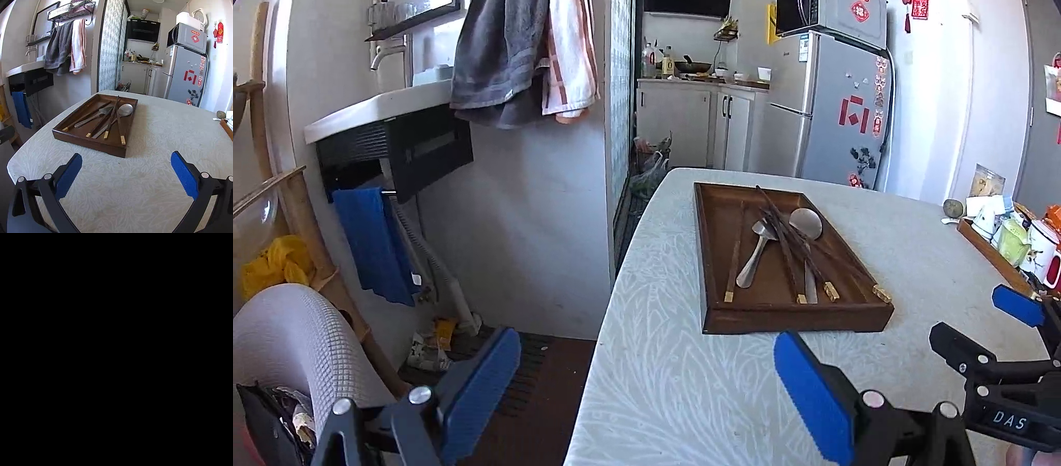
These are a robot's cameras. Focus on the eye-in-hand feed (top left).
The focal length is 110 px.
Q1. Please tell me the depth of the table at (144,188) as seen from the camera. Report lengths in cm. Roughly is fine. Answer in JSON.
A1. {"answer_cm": 15}

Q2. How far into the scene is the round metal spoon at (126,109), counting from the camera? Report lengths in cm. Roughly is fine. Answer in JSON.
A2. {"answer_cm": 36}

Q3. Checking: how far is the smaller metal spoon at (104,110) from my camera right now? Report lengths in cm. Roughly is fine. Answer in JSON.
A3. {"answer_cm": 36}

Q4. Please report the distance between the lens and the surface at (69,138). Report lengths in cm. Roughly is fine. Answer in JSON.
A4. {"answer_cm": 23}

